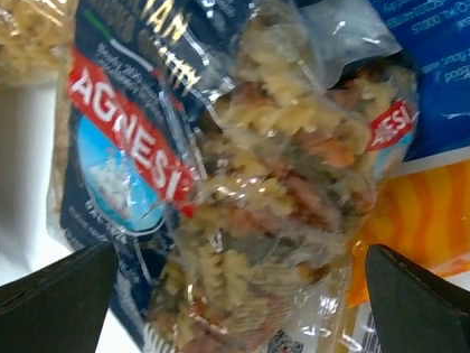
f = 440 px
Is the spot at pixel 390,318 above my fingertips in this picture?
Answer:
no
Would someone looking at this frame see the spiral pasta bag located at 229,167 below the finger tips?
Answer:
no
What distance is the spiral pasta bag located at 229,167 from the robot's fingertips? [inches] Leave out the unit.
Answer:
1.5
